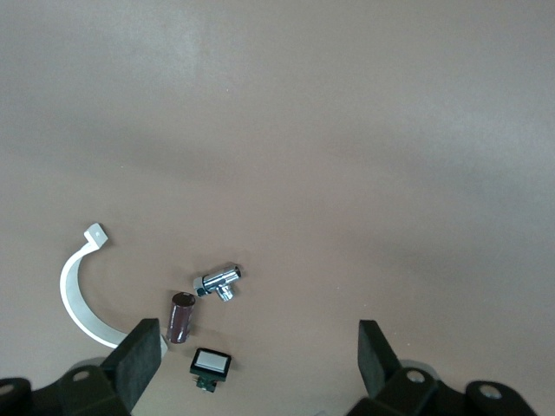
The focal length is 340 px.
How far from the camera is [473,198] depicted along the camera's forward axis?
0.374 meters

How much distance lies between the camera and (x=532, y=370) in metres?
0.441

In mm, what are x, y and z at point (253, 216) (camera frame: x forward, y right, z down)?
(400, -32, 5)

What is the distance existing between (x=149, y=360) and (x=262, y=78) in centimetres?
29.3

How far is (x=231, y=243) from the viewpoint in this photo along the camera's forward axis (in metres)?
0.414

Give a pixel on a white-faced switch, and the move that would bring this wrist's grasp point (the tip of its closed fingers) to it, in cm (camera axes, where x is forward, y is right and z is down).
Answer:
(210,365), offset (28.4, -8.3, 14.4)

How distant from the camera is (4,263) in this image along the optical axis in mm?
449

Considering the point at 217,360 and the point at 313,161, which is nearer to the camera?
the point at 313,161

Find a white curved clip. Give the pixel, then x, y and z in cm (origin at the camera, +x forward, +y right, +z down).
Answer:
[79,295], at (45.3, -27.3, 11.4)

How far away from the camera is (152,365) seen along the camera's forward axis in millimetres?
144

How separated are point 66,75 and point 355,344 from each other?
1.558ft

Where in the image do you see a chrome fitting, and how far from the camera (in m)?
(218, 281), 0.410 m

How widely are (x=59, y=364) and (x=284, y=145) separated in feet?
1.544

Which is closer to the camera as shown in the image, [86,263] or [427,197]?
[427,197]

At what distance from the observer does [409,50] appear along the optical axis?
1.087ft

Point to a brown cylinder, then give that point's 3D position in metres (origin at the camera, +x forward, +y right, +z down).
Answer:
(180, 316), at (0.425, -0.126, 0.133)

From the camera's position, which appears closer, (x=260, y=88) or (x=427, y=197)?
(x=260, y=88)

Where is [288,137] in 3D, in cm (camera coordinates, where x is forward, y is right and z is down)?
(36.8, 0.9, -8.1)

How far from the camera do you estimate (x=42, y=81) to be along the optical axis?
36.8 centimetres

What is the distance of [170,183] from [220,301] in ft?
0.546

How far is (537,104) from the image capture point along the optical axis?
0.338 m
